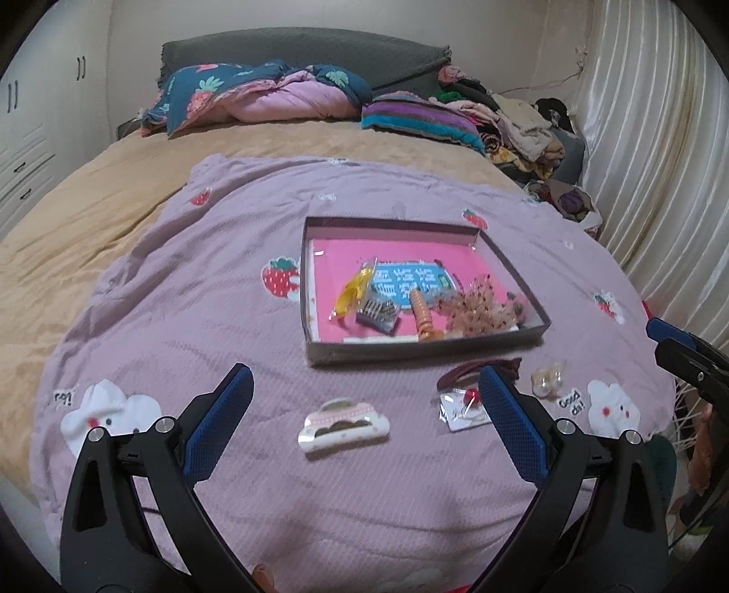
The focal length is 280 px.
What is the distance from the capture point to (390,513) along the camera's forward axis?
0.552 ft

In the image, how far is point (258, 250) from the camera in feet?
1.207

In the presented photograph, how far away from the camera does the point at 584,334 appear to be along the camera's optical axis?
346mm

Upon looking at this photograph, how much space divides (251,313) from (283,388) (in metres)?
0.100

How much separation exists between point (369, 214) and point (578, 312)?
417 millimetres

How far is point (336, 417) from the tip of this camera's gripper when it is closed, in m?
0.106

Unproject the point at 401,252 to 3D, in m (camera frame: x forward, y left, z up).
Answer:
(0.423, -0.057, 0.058)

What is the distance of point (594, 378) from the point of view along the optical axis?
0.283 metres

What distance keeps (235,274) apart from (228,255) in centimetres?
4.0

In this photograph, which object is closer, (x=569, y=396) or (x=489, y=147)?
(x=569, y=396)

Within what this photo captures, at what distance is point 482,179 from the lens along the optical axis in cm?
81.8

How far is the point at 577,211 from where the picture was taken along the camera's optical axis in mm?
1277

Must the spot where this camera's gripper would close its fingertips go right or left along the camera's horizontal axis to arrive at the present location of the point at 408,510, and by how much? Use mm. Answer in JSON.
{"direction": "right", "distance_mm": 36}

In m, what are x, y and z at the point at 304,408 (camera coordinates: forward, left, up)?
(0.230, 0.053, -0.104)

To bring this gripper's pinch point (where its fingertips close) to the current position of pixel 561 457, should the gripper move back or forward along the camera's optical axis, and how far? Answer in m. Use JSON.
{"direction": "back", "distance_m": 0.082}

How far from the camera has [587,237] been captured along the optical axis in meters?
0.619

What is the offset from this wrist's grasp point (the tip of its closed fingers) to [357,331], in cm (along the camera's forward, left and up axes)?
(17.1, 0.7, -0.9)

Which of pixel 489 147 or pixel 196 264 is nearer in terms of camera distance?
pixel 196 264

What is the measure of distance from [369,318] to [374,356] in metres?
0.050

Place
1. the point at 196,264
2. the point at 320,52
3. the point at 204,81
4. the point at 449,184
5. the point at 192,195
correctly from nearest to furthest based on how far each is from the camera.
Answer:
the point at 196,264 → the point at 192,195 → the point at 449,184 → the point at 204,81 → the point at 320,52

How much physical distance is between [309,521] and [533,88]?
2.749 m

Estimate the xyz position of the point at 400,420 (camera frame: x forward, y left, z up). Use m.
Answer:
(0.235, -0.033, -0.118)

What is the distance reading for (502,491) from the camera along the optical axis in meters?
0.185

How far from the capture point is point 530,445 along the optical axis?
62 millimetres

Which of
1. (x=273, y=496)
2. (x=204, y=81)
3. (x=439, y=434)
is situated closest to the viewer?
(x=273, y=496)

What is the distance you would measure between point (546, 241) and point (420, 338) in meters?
0.475

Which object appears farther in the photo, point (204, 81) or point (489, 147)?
point (489, 147)
